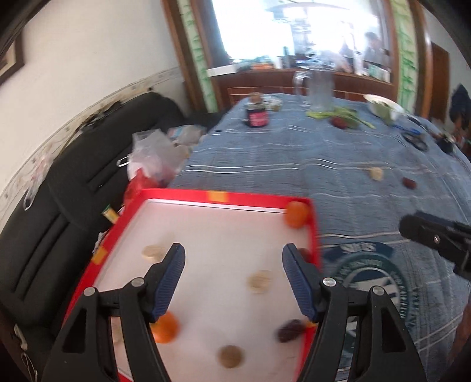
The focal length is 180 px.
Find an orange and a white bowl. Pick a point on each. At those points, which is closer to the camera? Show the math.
Orange: at (296, 212), depth ≈ 19.7 cm
White bowl: at (370, 97), depth ≈ 43.2 cm
Comparison: 19.7 < 43.2
Answer: orange
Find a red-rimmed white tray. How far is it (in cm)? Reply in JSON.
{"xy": [232, 236], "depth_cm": 21.7}
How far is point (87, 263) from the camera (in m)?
0.636
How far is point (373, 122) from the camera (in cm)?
38.3
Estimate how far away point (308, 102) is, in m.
0.451
